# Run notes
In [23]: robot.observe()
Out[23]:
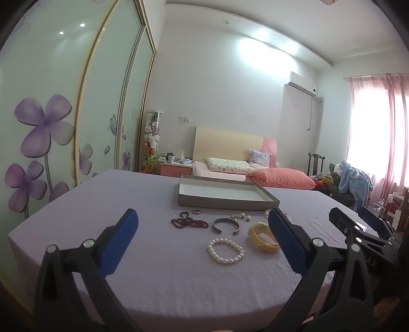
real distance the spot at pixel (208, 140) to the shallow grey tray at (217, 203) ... 2.1 meters.
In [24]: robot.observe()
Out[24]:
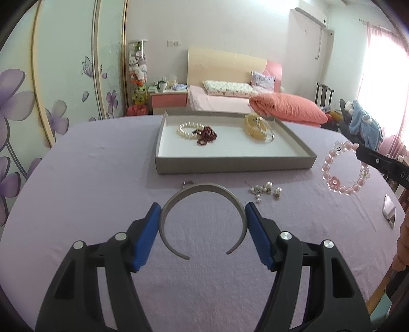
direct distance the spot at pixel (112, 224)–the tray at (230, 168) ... 0.2 meters.
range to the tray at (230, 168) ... 0.3 meters.
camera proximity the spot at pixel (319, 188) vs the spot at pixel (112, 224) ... The spot at pixel (112, 224).
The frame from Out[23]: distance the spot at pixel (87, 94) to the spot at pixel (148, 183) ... 0.8 meters.
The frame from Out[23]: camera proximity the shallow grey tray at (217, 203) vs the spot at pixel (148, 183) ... The shallow grey tray at (217, 203).
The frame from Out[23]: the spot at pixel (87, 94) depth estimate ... 0.8 meters.
